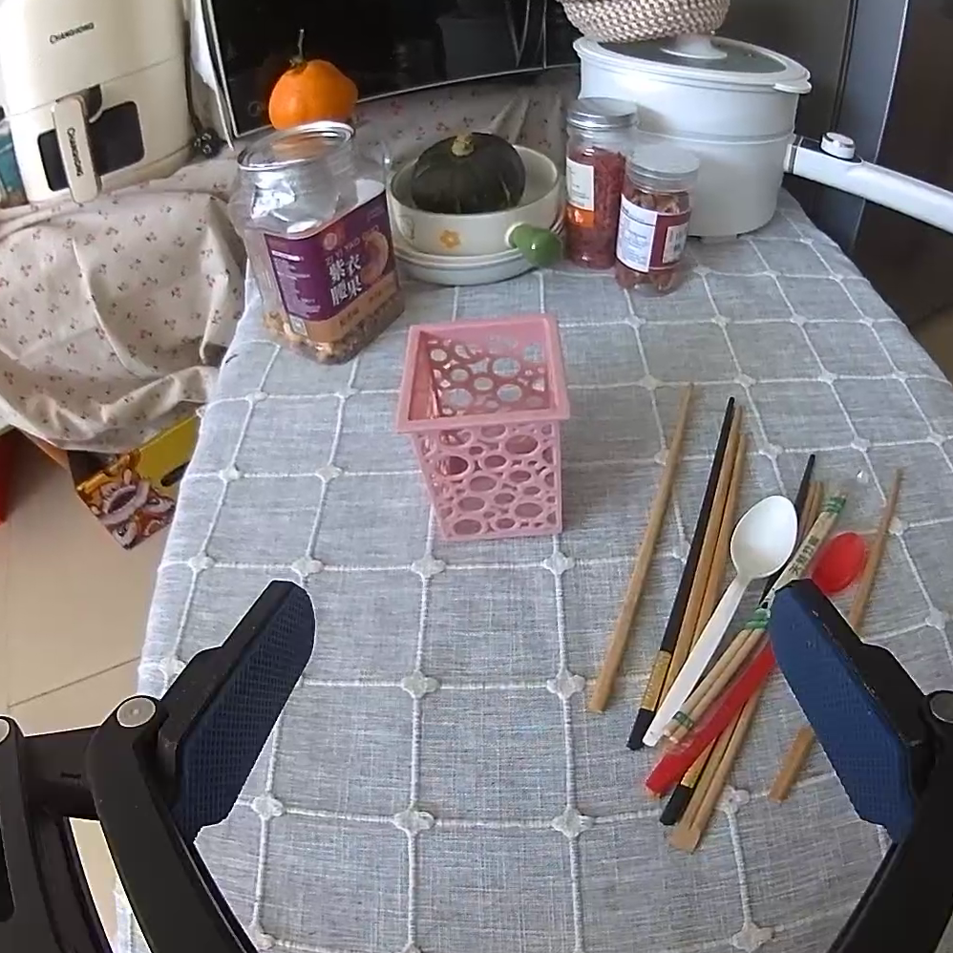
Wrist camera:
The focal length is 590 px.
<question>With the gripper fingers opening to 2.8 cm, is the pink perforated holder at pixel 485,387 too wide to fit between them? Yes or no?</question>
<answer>yes</answer>
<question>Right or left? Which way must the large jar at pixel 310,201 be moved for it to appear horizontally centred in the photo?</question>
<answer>right</answer>
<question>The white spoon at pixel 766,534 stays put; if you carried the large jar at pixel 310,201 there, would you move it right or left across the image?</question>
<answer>right</answer>
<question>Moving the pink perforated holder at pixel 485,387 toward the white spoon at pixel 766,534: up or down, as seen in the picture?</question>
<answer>down</answer>
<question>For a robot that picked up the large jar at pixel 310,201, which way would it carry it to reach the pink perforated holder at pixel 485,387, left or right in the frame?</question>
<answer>right</answer>
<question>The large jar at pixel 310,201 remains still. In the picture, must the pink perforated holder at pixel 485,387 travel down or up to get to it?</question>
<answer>up</answer>
